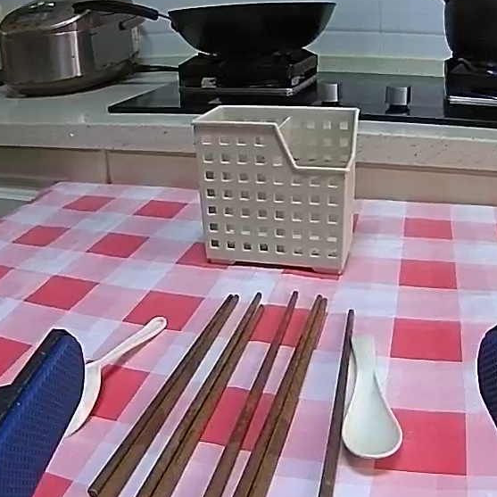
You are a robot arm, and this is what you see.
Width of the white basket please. 5.8in wide.
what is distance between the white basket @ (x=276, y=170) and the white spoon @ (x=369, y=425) 10.1in or so.
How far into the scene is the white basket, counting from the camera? The depth is 19.9in.
